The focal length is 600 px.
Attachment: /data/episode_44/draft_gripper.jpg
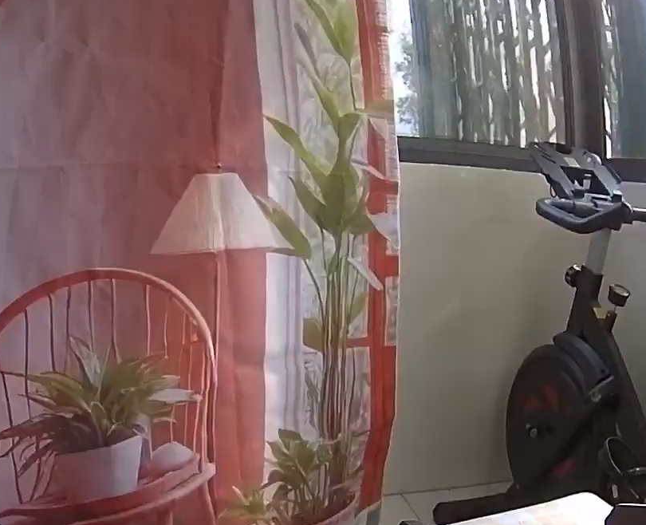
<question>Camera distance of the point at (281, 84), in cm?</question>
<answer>99.1 cm</answer>
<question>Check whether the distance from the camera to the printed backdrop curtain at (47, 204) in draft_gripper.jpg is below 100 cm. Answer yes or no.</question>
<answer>Yes</answer>
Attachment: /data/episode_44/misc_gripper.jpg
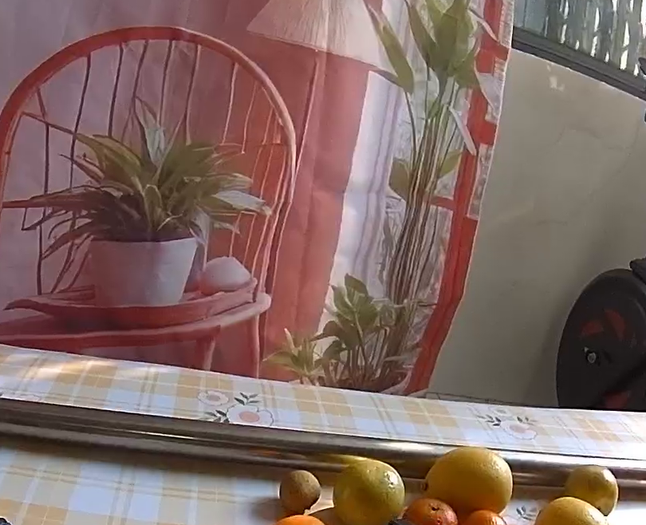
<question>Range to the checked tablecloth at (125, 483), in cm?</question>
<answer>35.6 cm</answer>
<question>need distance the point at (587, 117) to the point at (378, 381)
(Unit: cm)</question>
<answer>100.0 cm</answer>
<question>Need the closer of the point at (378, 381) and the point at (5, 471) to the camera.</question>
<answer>The point at (5, 471)</answer>
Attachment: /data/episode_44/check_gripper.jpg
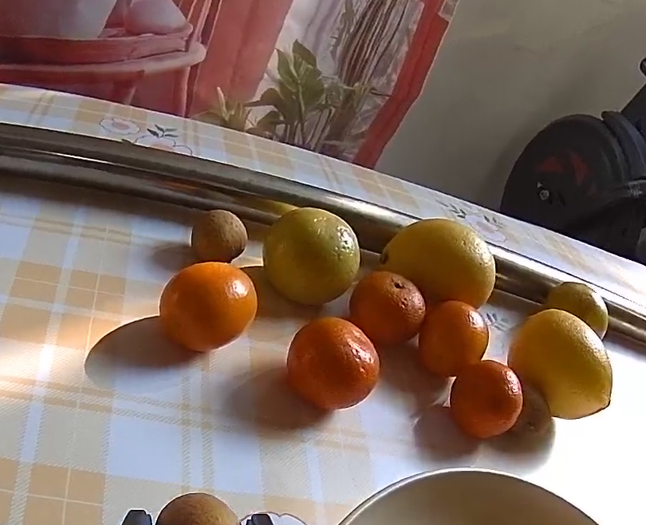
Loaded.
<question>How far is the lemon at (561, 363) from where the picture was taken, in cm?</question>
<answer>29.0 cm</answer>
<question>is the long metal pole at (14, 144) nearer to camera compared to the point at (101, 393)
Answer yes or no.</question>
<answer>No</answer>
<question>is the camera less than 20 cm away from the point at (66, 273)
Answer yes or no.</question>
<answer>No</answer>
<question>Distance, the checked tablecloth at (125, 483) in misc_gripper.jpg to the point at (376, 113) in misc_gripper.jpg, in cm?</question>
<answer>67.9 cm</answer>
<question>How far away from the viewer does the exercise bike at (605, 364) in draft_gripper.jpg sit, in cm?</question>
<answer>129.9 cm</answer>
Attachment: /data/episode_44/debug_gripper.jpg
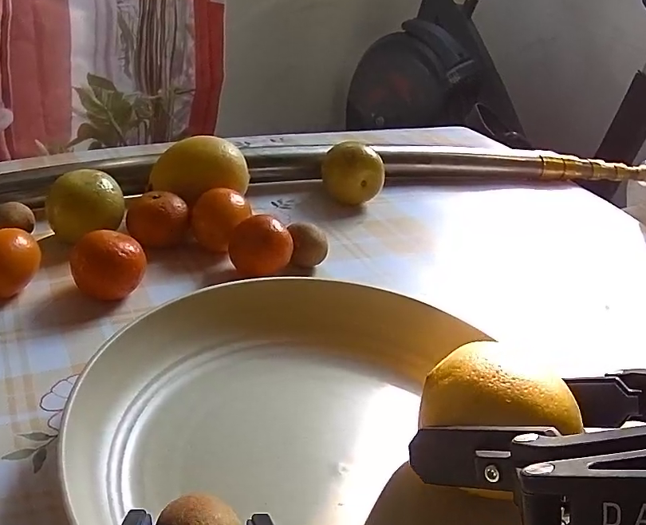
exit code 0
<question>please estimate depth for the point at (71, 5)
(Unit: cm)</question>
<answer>76.3 cm</answer>
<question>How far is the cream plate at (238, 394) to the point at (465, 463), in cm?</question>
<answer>10.2 cm</answer>
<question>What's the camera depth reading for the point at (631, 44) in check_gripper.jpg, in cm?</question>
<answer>141.9 cm</answer>
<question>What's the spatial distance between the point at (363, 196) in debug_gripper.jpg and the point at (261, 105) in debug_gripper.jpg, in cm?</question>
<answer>121.1 cm</answer>
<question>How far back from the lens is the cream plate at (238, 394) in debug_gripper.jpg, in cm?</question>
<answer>23.4 cm</answer>
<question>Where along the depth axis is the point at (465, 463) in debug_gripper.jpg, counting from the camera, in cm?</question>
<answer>17.0 cm</answer>
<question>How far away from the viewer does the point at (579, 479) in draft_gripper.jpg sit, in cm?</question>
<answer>131.7 cm</answer>
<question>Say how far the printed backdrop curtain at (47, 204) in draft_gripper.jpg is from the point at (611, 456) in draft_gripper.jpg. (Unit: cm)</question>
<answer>103.1 cm</answer>
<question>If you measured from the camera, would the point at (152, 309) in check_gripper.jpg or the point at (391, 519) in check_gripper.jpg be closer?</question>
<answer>The point at (391, 519) in check_gripper.jpg</answer>
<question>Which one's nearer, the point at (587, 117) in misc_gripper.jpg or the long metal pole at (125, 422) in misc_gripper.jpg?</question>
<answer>The long metal pole at (125, 422) in misc_gripper.jpg</answer>
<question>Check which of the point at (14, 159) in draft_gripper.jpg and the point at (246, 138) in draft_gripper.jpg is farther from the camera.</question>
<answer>The point at (246, 138) in draft_gripper.jpg</answer>
